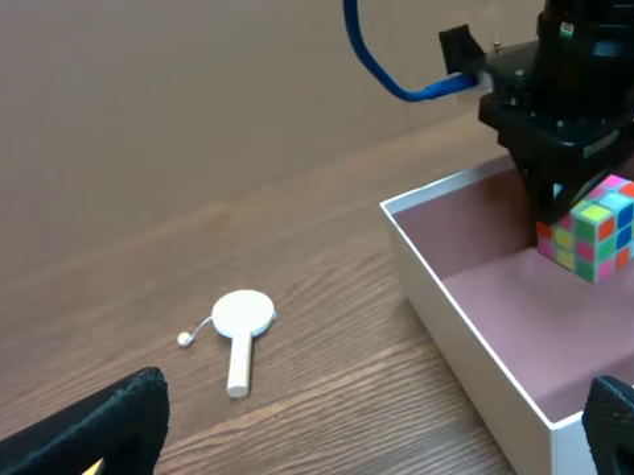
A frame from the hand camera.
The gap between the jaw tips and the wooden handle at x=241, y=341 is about 0.262 meters.
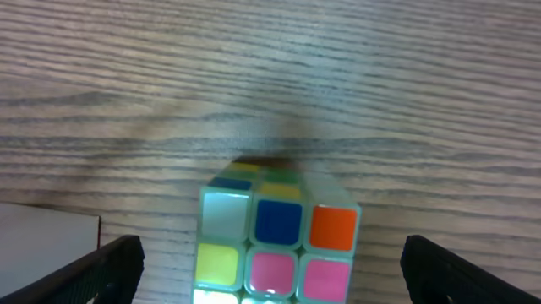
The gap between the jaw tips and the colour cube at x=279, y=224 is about 0.010 meters.
